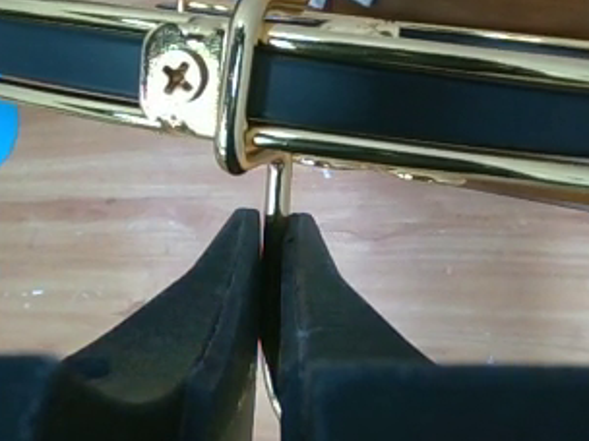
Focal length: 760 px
Need depth of the spot at pixel (188, 126) from the camera. -> 11.9 cm
Need depth of the spot at pixel (264, 138) from the camera. -> 12.0 cm
Need depth of the spot at pixel (533, 300) from the camera. -> 38.5 cm
Need depth of the spot at pixel (208, 385) from the camera. -> 7.0 cm
Need depth of the spot at pixel (248, 113) from the camera. -> 11.8 cm
Need depth of the spot at pixel (493, 84) from the camera. -> 11.1 cm
distance from camera to the spot at pixel (473, 385)? -> 3.4 cm
How far is the spot at pixel (264, 138) to the spot at pixel (248, 113)? -> 0.5 cm
